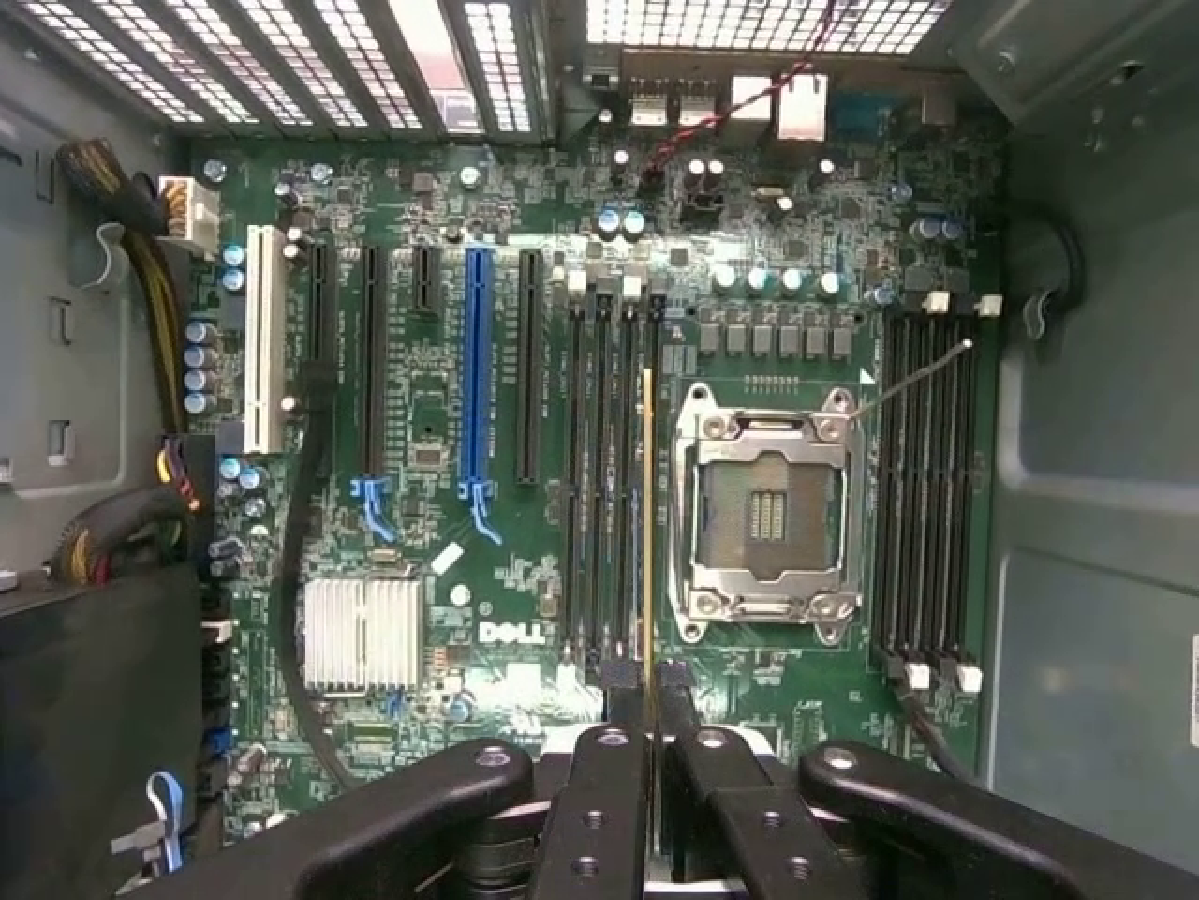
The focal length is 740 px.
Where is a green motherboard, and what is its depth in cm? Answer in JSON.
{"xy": [510, 289], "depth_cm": 29.1}
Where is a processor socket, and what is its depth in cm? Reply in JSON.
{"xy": [769, 482], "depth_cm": 29.1}
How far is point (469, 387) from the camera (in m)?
0.28
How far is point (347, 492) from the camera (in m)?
0.29
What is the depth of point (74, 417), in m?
0.24
